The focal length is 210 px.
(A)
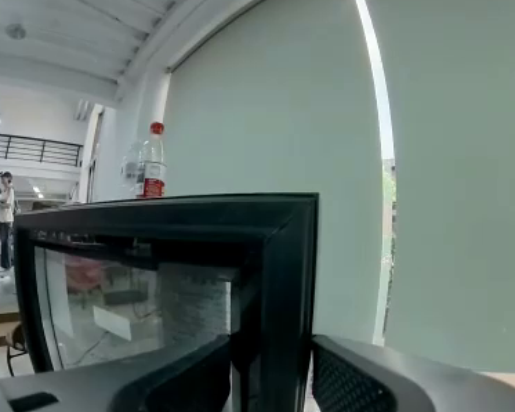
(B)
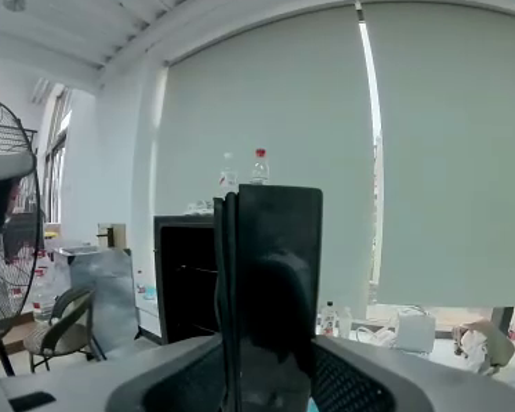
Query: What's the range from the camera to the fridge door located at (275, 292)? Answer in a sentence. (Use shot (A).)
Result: The distance from the camera to the fridge door located at (275, 292) is 8.6 centimetres.
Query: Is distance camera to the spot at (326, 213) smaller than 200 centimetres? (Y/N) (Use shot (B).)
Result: Y
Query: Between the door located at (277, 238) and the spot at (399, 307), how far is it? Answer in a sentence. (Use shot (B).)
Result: The vector from the spot at (399, 307) to the door located at (277, 238) has a length of 121.3 centimetres.
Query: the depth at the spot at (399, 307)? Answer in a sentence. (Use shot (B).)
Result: The spot at (399, 307) is at a depth of 89.3 centimetres.
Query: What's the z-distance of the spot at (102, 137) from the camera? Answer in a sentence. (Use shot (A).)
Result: In camera coordinates, the spot at (102, 137) has a depth of 299.7 centimetres.
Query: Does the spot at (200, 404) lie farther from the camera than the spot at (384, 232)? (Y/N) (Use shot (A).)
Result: N
